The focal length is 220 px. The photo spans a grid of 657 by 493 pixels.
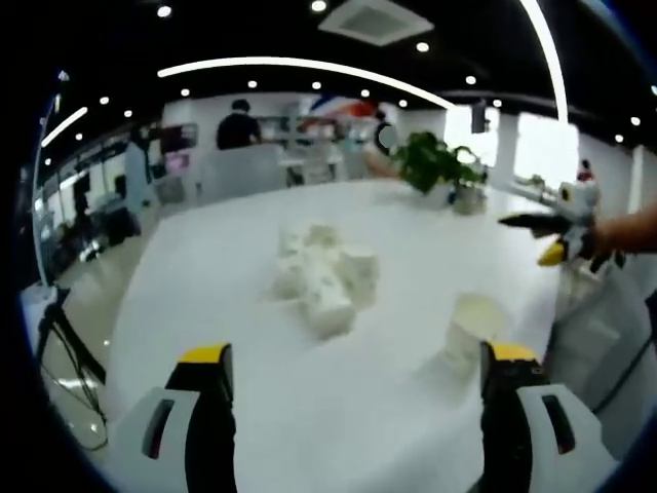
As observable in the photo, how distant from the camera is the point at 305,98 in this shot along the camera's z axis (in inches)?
172.14

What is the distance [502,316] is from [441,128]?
247.98 inches

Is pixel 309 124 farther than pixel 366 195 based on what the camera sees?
Yes

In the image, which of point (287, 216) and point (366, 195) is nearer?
point (287, 216)

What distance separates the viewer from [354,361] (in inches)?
9.27

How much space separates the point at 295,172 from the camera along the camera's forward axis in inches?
108.44

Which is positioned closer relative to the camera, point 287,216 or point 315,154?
point 287,216

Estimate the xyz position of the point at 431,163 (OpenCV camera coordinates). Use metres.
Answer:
(0.295, -0.322, 0.712)

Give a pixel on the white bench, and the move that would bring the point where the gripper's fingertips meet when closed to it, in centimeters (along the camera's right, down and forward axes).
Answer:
[256, 236], offset (-25.0, -9.3, 42.5)

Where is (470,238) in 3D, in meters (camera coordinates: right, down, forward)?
(0.351, -0.040, 0.571)

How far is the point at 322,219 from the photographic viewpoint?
2.185ft

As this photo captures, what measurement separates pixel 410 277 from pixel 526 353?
1.076 feet

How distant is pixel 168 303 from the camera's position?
0.944 feet

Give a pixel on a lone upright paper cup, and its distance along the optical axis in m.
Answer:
[474,327], 0.178 m

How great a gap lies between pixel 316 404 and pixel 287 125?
5517 mm

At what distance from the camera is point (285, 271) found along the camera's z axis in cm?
32.5

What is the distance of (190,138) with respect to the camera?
6.545 ft

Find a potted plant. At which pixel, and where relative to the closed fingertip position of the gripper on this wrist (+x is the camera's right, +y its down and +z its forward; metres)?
(439, 169), offset (0.342, -0.363, 0.617)

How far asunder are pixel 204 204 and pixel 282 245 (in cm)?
80.1

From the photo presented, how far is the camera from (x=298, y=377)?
21.1 cm
